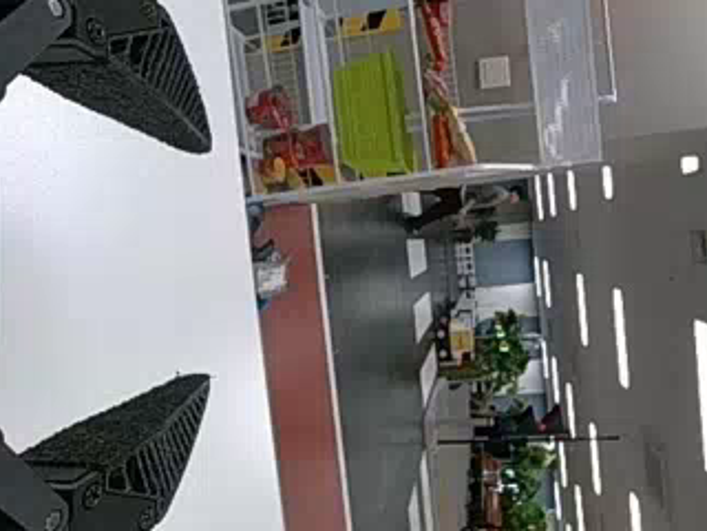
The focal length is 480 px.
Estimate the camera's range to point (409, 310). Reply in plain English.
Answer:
21.0 ft, roughly.
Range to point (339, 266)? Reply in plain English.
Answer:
Around 11.9 ft.
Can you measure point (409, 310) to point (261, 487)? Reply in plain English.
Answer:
Somewhere around 19.6 ft.
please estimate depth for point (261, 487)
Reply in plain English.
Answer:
Roughly 1.7 ft.
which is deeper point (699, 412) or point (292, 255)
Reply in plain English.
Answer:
Farther: point (699, 412)
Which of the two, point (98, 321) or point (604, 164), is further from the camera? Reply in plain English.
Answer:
My answer is point (604, 164).
